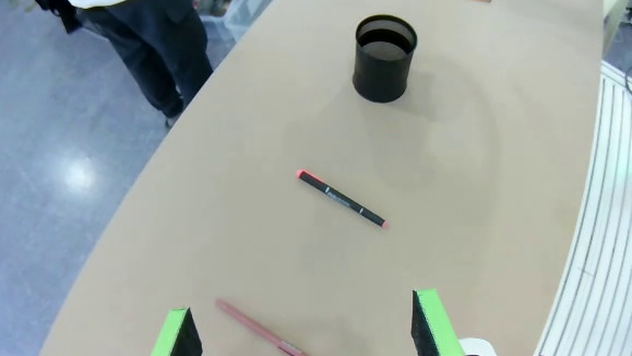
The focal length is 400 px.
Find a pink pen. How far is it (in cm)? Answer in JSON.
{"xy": [225, 306], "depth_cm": 48.2}
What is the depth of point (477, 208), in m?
0.498
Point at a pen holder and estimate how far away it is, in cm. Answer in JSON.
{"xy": [385, 38], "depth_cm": 52.2}
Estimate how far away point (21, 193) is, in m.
1.697
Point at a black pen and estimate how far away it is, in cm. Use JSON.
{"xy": [302, 174], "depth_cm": 52.6}
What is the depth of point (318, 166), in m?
0.539
